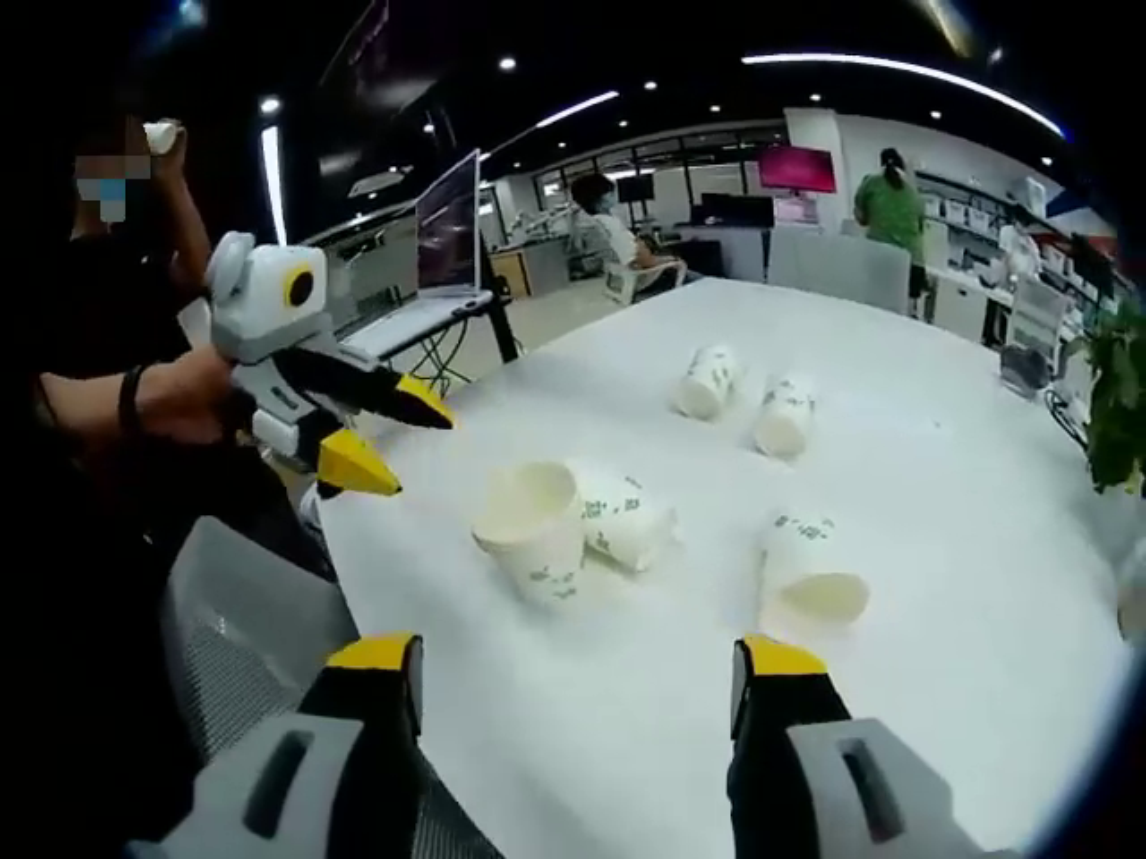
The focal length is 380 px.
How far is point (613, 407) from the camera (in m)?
0.496
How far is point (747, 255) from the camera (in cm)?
331.5
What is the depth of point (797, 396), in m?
0.332
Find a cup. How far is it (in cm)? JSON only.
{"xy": [527, 528], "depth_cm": 23.1}
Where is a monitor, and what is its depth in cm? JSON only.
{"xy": [448, 206], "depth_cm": 53.3}
